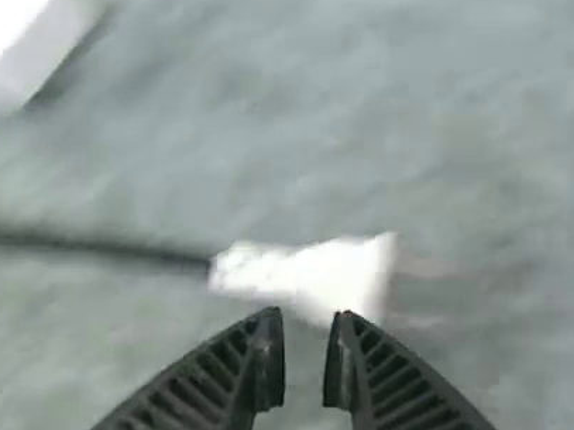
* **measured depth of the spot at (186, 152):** 16 centimeters
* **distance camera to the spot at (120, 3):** 16 centimeters
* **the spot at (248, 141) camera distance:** 16 centimeters
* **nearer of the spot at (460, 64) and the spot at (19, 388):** the spot at (19, 388)
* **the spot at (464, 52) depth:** 18 centimeters
